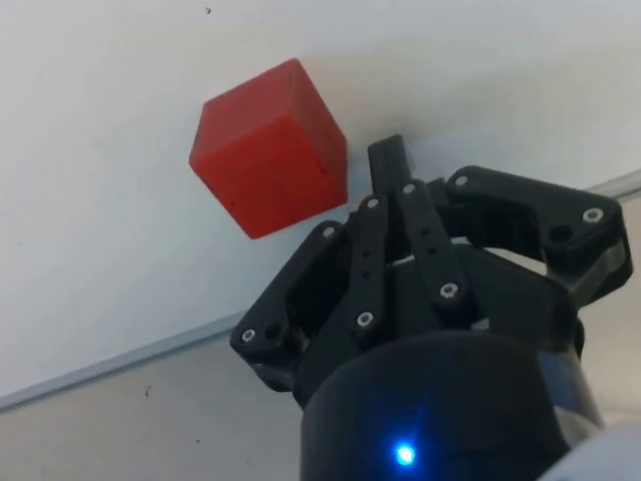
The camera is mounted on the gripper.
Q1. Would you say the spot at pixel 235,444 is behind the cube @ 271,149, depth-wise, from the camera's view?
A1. yep

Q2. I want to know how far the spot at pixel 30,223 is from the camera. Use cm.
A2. Around 34.2 cm.

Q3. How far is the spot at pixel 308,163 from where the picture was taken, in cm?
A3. The spot at pixel 308,163 sits about 25.0 cm away.

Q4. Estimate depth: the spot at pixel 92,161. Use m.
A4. It's roughly 0.311 m from the lens.

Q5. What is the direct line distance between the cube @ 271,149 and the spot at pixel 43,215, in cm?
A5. It's about 16.4 cm.

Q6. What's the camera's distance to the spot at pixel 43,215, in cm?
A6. The spot at pixel 43,215 sits about 33.8 cm away.

